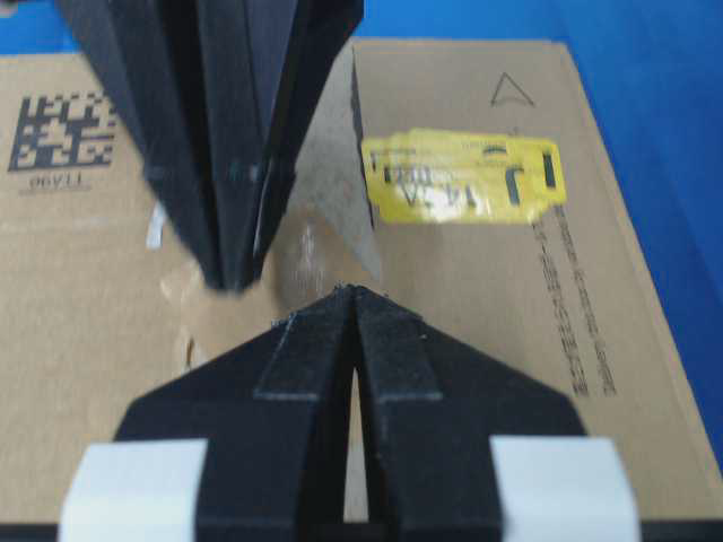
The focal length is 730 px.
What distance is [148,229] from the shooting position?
0.202 m

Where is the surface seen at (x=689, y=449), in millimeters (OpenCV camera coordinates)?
(81, 41, 178)

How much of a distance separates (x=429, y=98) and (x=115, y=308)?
0.115 m

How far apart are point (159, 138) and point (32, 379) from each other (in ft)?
0.264

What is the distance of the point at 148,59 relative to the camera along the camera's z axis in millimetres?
125

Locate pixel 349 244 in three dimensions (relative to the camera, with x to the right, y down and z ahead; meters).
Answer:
(-0.002, -0.010, 0.201)

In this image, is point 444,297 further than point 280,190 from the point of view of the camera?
Yes

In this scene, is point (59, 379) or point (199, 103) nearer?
point (199, 103)

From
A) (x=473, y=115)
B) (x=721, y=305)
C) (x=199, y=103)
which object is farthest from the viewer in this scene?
(x=721, y=305)

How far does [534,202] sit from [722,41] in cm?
28.4

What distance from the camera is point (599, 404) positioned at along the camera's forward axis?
0.182m

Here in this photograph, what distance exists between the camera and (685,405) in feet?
0.603

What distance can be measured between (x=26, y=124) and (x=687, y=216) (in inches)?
11.43

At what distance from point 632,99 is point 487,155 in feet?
0.695

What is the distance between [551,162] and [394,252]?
0.196 ft

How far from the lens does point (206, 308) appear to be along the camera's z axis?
190mm

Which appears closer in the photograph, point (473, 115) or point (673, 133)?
point (473, 115)

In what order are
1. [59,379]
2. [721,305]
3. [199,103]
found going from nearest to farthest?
[199,103]
[59,379]
[721,305]

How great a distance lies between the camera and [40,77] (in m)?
0.232

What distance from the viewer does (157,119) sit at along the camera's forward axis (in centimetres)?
13.0

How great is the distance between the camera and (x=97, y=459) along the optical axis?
0.069m

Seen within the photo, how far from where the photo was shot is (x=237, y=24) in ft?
0.399

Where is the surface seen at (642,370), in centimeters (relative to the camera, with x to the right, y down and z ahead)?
(7.3, 2.3, 18.8)
